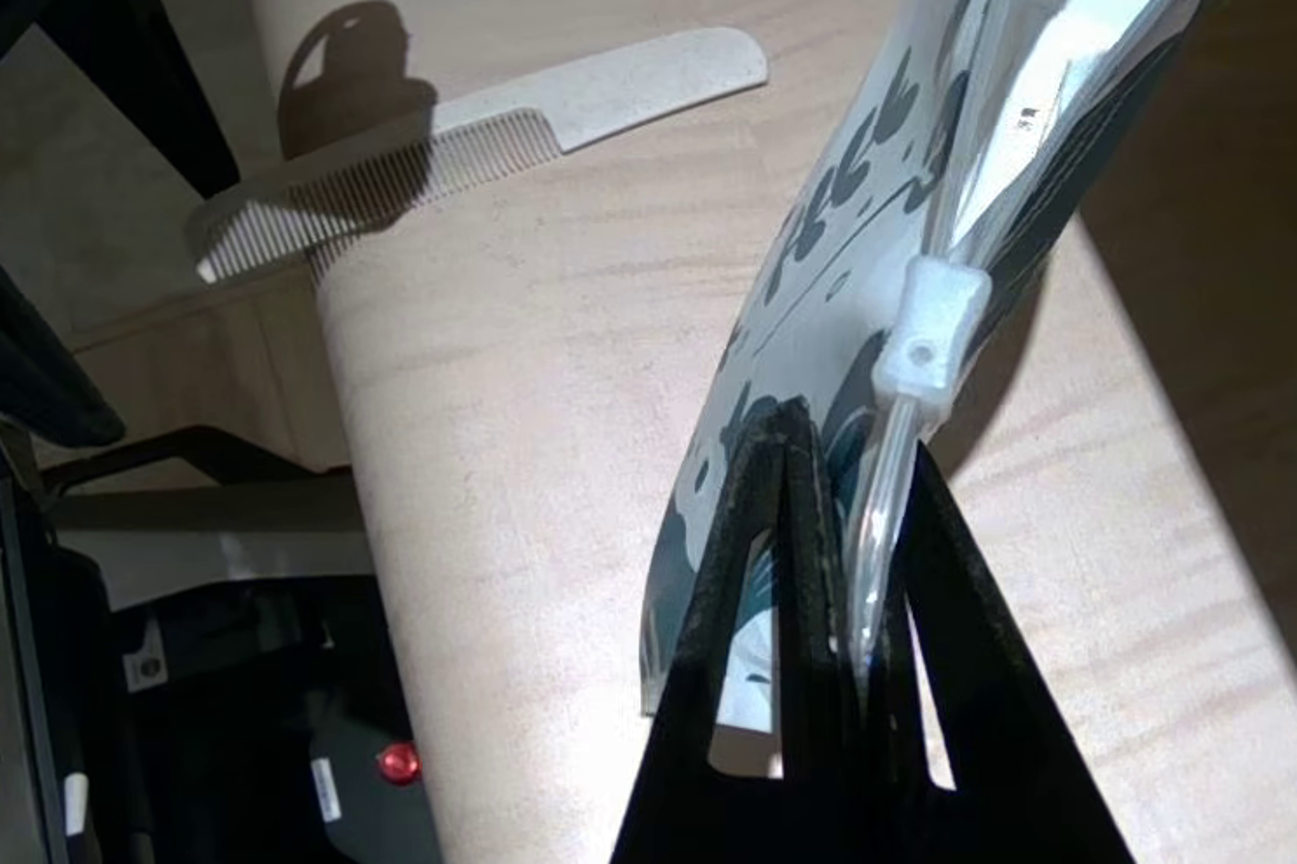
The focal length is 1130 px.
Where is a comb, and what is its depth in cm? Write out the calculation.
Position in the image: (496, 131)
Opposite edges: (191, 250), (748, 36)
Apparent size = √((748 − 191)² + (250 − 36)²) = 597 px
True size ≈ 16.9 cm
Depth = focal length × true size ÷ apparent size = 1130 × 16.9 ÷ 597 = 32.0 cm
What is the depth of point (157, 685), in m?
0.823
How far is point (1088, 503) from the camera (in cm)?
28.8
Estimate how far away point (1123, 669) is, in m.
0.274
